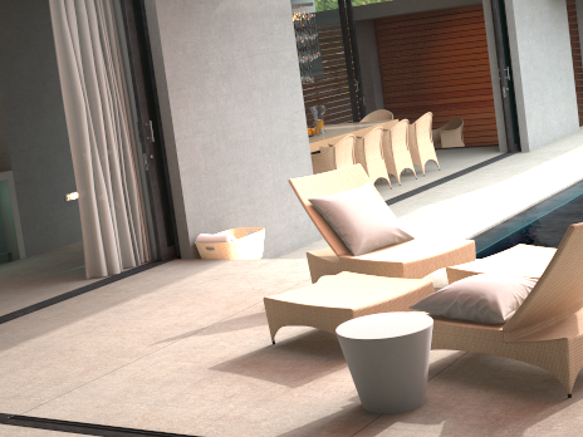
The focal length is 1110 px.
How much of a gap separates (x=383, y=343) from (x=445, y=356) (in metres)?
1.04

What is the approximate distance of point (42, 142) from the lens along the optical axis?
11.4 metres

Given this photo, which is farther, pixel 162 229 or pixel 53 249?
pixel 53 249

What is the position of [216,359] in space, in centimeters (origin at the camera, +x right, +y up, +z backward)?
(-45, -84, -668)

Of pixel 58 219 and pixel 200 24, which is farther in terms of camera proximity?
pixel 58 219

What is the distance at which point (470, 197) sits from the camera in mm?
13320

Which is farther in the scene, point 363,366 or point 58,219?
point 58,219

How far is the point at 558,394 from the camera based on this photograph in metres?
5.34

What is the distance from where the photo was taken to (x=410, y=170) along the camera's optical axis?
1638 centimetres

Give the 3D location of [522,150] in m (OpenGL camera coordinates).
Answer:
(3.48, 1.04, -16.89)

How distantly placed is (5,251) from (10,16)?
93.7 inches

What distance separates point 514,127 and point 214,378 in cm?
1154

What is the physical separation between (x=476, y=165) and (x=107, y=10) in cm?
760

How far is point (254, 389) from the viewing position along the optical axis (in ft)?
19.7

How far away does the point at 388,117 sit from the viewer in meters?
17.2

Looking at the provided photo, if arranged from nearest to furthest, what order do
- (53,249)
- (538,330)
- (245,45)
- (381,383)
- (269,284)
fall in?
1. (381,383)
2. (538,330)
3. (269,284)
4. (245,45)
5. (53,249)

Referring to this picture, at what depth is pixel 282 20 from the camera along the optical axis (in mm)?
11341

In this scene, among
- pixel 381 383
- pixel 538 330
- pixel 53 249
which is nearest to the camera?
pixel 381 383

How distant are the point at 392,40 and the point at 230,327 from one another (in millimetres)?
16063

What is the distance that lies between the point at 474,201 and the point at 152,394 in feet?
24.7

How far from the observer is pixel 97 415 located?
5.92 meters

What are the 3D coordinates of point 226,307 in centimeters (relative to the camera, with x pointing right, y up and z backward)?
(-47, -63, -801)

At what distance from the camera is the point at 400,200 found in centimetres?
1378
